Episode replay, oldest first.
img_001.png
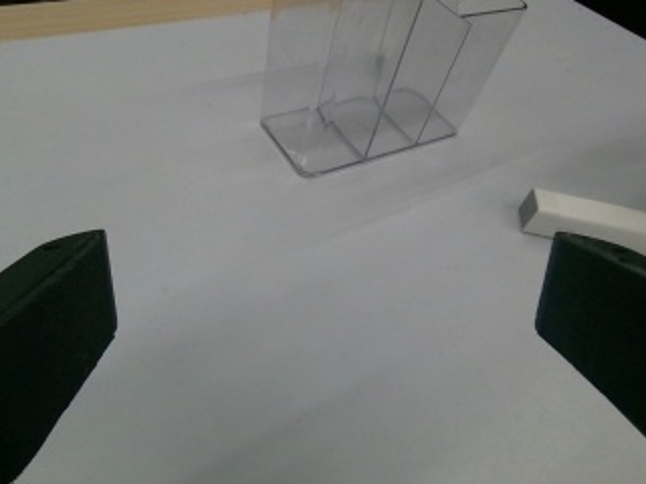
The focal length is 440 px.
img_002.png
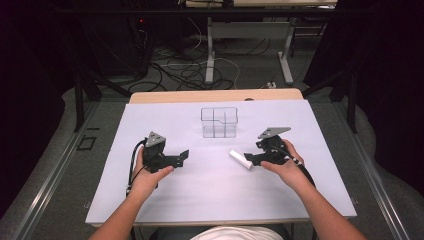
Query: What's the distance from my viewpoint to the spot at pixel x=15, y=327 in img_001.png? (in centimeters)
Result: 5.9
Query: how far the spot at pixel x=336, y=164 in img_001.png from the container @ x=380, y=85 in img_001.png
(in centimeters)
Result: 5.3
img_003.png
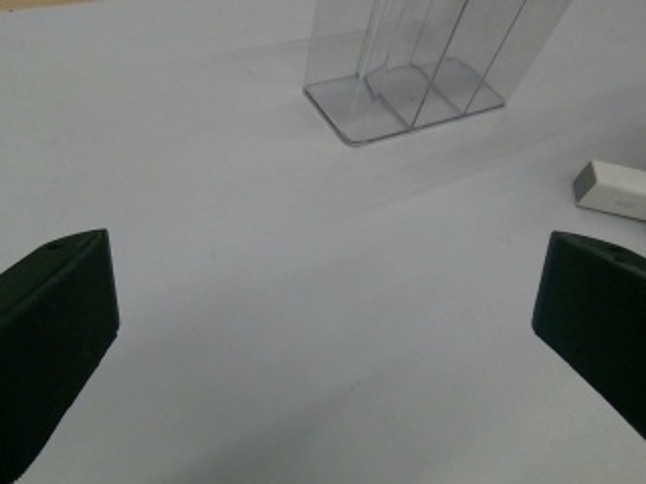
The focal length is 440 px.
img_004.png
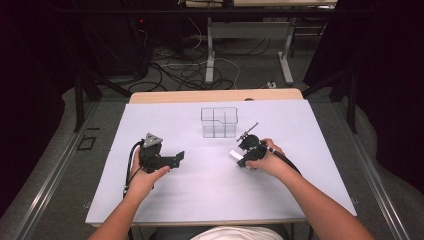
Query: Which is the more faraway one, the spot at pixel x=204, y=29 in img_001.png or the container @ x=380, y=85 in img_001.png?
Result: spot at pixel x=204, y=29 in img_001.png
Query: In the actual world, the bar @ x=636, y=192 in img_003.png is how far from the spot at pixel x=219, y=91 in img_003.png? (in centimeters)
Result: 23.4
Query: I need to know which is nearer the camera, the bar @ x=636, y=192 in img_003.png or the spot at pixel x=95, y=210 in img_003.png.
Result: spot at pixel x=95, y=210 in img_003.png
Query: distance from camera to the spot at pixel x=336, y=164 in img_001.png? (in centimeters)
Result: 26.0
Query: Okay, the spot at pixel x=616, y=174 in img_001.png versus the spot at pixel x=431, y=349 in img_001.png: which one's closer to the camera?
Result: spot at pixel x=431, y=349 in img_001.png
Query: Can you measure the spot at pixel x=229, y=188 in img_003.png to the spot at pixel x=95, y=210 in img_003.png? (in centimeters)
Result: 6.1
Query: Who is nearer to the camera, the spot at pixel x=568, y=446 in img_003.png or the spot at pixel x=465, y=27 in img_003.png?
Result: spot at pixel x=568, y=446 in img_003.png
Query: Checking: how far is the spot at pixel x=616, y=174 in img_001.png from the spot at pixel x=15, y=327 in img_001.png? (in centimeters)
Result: 35.8
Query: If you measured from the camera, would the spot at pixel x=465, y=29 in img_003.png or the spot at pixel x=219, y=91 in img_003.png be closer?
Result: spot at pixel x=465, y=29 in img_003.png
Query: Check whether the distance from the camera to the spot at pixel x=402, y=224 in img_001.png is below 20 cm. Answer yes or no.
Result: no
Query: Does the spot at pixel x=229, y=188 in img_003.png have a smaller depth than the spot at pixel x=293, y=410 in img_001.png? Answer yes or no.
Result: no
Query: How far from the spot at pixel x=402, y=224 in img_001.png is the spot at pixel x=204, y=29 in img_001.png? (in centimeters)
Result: 22.8
